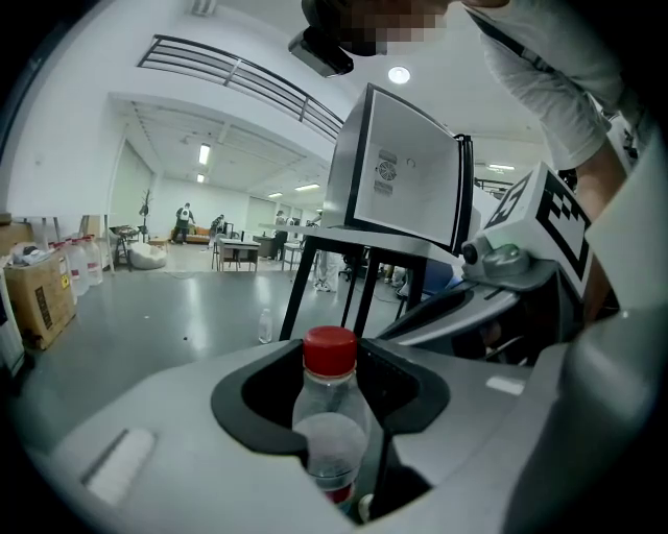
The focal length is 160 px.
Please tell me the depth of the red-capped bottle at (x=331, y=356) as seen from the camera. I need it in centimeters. 7.3 cm.
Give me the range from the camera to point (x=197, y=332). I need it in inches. 33.7 in.
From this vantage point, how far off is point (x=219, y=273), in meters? 2.152 m.
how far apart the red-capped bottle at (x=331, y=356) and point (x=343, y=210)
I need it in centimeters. 35.3 cm.
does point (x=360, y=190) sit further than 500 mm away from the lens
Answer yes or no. No.
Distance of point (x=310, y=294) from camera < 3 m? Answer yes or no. Yes.
